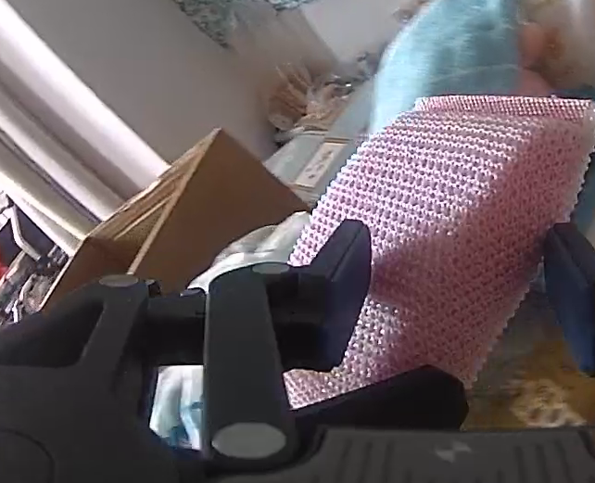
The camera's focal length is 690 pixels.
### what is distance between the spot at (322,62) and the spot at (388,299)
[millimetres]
They're about 2162 mm apart.

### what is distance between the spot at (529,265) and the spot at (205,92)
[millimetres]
They're about 2081 mm apart.

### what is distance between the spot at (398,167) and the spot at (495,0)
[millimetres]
They're about 234 mm apart.

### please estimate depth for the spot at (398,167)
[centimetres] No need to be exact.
Its depth is about 15 cm.

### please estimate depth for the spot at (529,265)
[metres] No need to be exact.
Maybe 0.14 m.

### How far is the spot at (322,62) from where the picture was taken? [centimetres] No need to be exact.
Looks like 222 cm.

